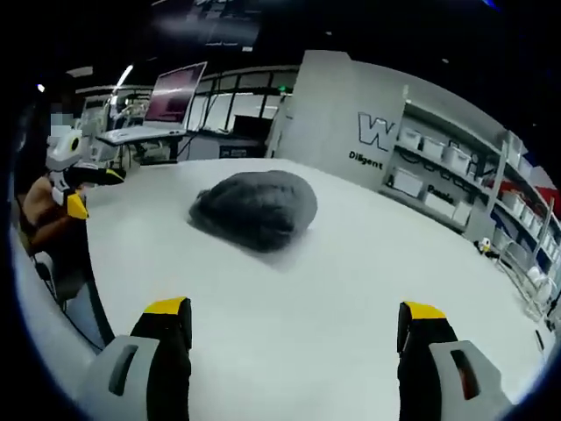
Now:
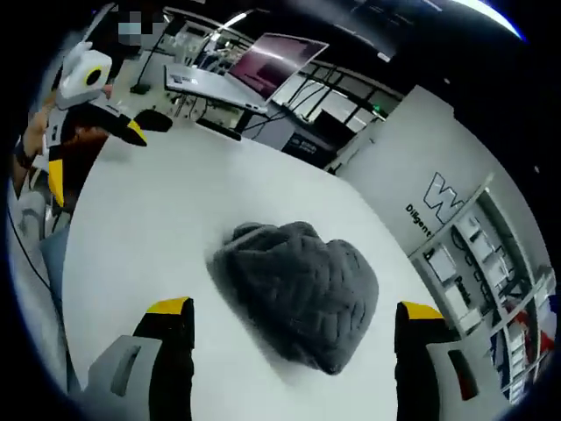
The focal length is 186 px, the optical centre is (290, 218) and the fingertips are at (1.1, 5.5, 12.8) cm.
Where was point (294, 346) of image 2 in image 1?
[261, 229]
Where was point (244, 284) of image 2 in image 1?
[212, 211]
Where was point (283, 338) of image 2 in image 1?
[252, 232]
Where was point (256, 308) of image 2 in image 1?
[225, 220]
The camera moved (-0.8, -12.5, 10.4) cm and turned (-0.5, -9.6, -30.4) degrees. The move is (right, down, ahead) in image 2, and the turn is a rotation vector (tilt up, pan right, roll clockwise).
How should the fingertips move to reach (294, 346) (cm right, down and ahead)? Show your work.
Same point in image 1: (261, 229)
Lens distortion: too large to triangulate
Depth ≈ 15.0 cm
Right of the camera ≈ 0.5 cm
Down from the camera ≈ 12.5 cm
From the fingertips = (right, down, depth) − fingertips = (0.5, 12.5, 15.0) − (1.1, 5.5, 12.8) = (-0.6, 7.0, 2.2) cm
Would the fingertips close on that exact spot? no
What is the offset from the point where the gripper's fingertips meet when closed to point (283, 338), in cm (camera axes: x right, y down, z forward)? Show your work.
Same point in image 1: (252, 232)
Lens distortion: too large to triangulate
Depth ≈ 15.6 cm
Right of the camera ≈ -0.7 cm
Down from the camera ≈ 11.9 cm
From the fingertips = (right, down, depth) − fingertips = (-0.7, 11.9, 15.6) − (1.1, 5.5, 12.8) = (-1.8, 6.4, 2.8) cm
Would the fingertips close on that exact spot? no
